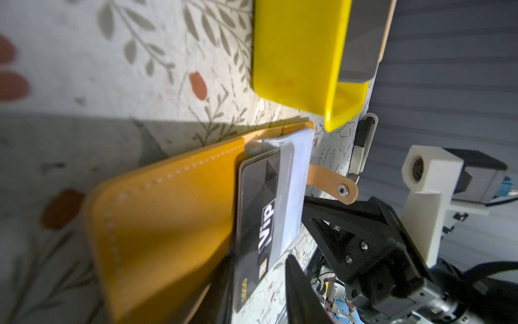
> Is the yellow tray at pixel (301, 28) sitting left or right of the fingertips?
right
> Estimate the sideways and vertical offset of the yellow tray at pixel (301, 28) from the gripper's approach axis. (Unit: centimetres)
right 1.6 centimetres / up 9.8 centimetres
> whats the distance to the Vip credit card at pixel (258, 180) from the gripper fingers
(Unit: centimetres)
4.3 centimetres
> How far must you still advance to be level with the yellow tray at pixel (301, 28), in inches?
0.6 inches
